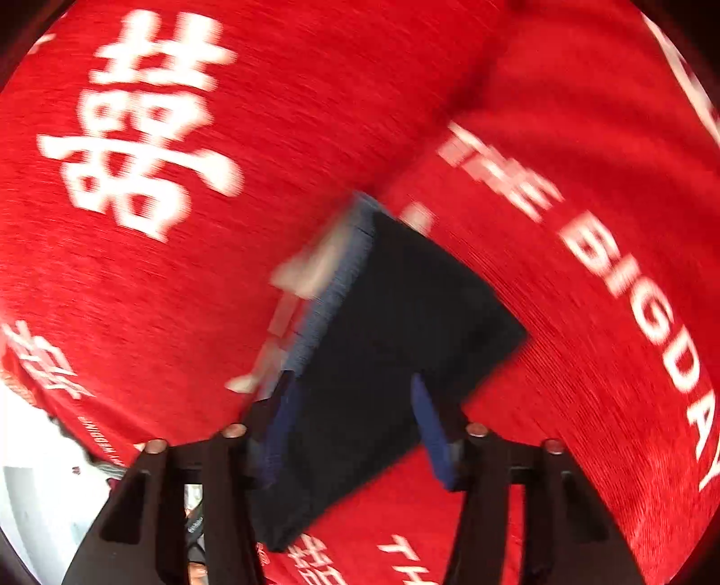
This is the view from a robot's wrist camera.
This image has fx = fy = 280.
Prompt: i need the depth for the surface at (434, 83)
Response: ~15.3 cm

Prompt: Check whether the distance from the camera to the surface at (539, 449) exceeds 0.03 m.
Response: yes

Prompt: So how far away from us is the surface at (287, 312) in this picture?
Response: ~28.2 cm

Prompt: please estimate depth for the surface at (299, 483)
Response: ~29.3 cm

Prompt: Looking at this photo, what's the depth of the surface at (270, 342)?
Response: ~30.3 cm

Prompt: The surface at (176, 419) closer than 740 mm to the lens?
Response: yes

